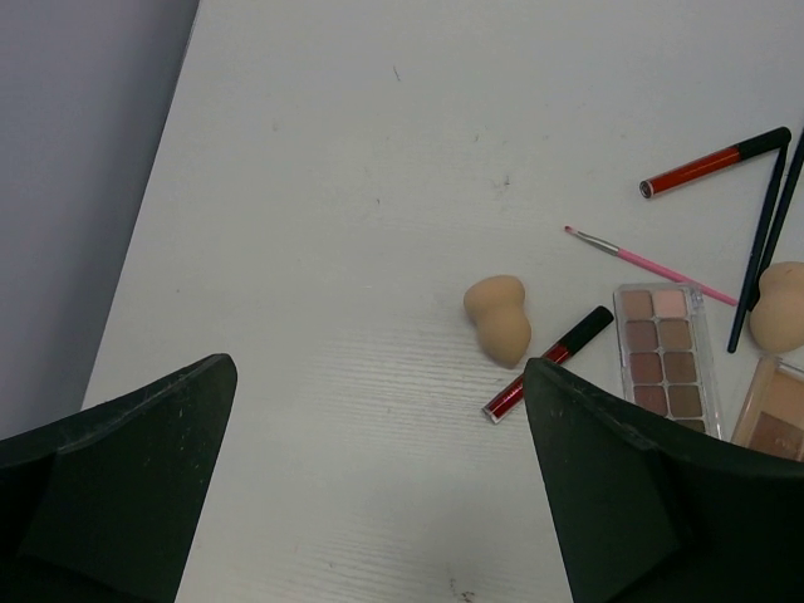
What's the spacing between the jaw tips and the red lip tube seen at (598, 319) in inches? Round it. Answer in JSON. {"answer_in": 8}
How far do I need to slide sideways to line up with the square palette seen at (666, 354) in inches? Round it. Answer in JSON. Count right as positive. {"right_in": 7}
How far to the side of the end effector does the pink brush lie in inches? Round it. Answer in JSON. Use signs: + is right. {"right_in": 6}
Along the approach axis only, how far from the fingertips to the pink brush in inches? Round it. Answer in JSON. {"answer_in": 7}
